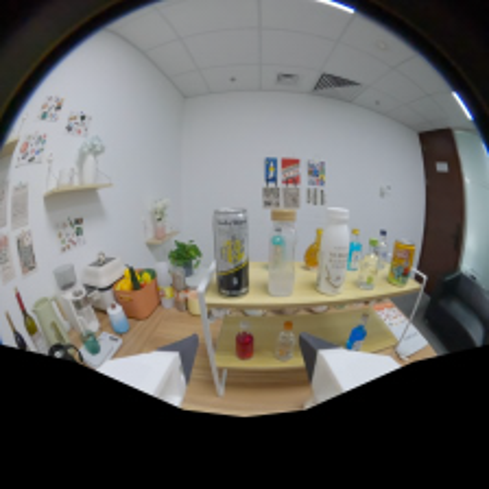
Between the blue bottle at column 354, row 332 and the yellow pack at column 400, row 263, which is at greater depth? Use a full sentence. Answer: Ranking the blue bottle at column 354, row 332 and the yellow pack at column 400, row 263 by depth, the farther comes out as the blue bottle.
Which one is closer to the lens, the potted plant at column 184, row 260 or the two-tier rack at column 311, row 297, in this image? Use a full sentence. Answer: Out of the potted plant at column 184, row 260 and the two-tier rack at column 311, row 297, closest to the camera is the two-tier rack.
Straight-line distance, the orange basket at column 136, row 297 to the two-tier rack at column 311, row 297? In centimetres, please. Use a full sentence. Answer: distance from the orange basket at column 136, row 297 to the two-tier rack at column 311, row 297 is roughly 67.0 centimetres
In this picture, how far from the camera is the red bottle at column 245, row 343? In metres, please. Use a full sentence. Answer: In camera coordinates, the red bottle at column 245, row 343 has a depth of 0.350 metres.
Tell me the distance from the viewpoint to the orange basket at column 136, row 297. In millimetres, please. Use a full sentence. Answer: Along the camera's viewing axis, the orange basket at column 136, row 297 is 664 millimetres out.
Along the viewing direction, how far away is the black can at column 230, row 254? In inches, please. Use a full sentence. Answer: The z-distance from the camera to the black can at column 230, row 254 is 11.3 inches.
